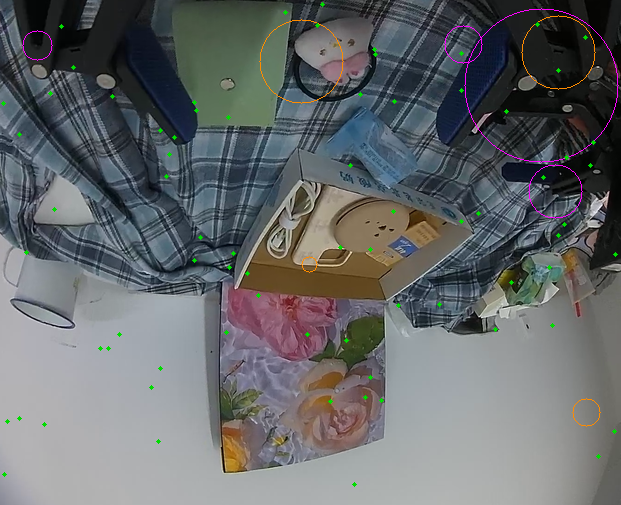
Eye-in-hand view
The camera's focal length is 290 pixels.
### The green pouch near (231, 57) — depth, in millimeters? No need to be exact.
139 mm

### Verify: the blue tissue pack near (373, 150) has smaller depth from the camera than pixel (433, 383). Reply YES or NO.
YES

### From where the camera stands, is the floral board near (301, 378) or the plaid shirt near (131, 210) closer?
the plaid shirt

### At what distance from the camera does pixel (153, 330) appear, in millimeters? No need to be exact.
412 mm

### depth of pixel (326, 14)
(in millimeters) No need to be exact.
128 mm

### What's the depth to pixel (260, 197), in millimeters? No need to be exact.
270 mm

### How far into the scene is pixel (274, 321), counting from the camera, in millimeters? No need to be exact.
406 mm

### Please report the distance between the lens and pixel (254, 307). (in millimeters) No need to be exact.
396 mm

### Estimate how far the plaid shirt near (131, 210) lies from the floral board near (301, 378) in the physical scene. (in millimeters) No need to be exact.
325 mm

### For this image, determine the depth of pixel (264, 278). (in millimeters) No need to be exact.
356 mm

